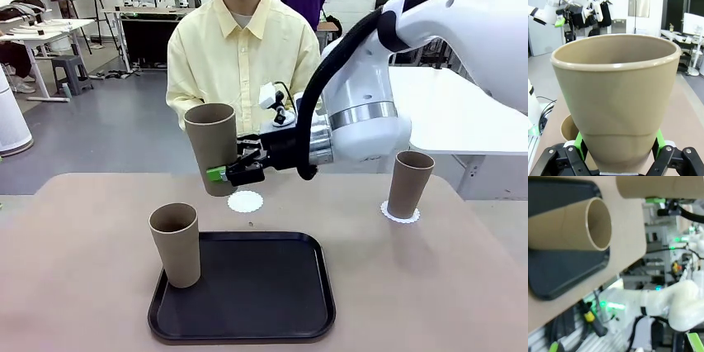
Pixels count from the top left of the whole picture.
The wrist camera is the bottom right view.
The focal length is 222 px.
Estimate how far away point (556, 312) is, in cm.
48.7
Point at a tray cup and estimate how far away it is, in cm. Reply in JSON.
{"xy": [564, 225], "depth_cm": 33.7}
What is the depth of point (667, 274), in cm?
227.4
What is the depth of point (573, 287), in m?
0.525
